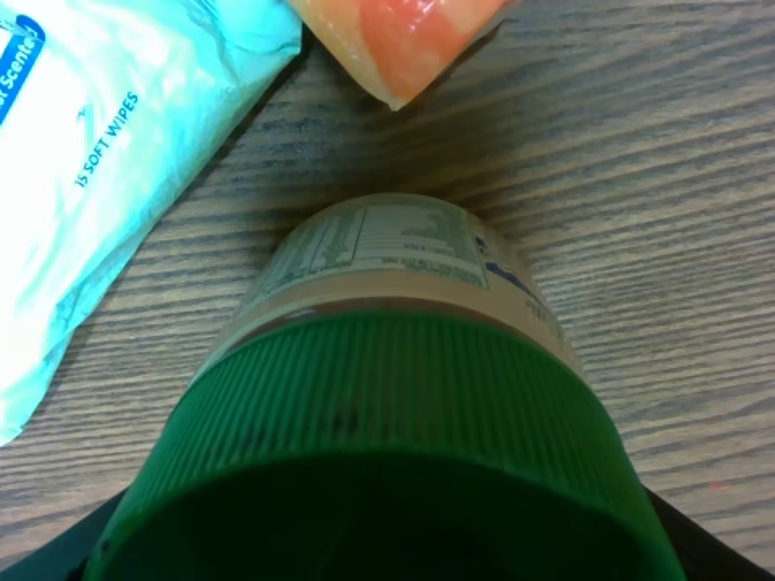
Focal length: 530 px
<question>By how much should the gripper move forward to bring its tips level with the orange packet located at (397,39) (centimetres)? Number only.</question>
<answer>2.2</answer>
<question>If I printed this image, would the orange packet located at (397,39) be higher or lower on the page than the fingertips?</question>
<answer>higher</answer>
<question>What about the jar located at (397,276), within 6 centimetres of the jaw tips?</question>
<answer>yes</answer>
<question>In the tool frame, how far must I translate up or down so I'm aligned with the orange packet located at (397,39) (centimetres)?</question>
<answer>7.3 up</answer>
